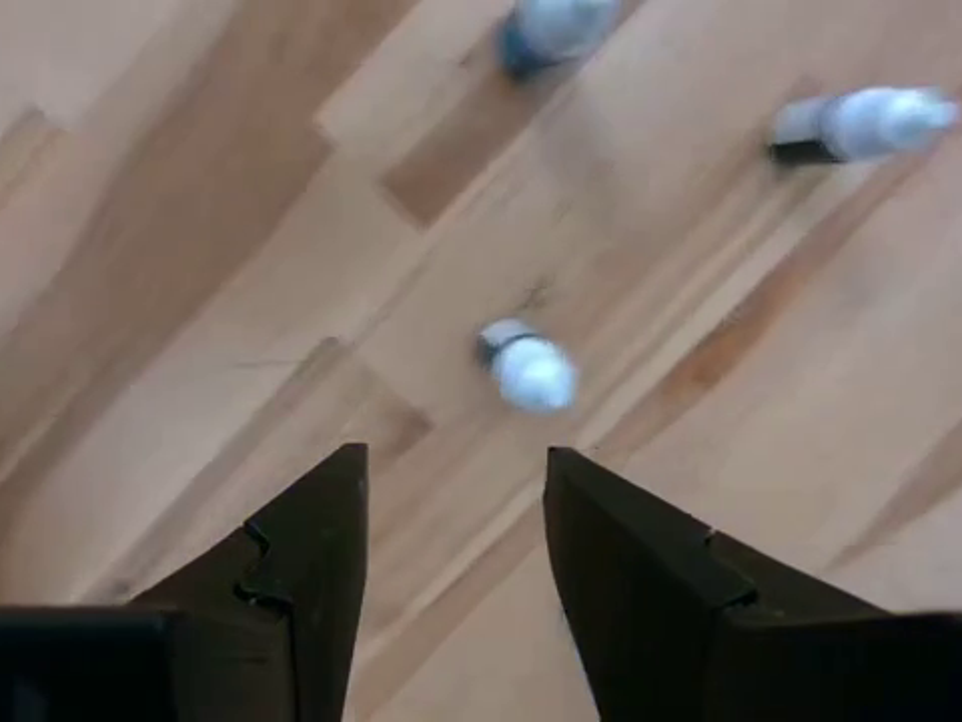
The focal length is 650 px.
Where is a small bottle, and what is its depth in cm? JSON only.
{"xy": [868, 123], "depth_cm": 15.7}
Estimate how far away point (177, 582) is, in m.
0.061
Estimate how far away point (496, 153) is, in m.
0.181
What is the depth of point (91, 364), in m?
0.180
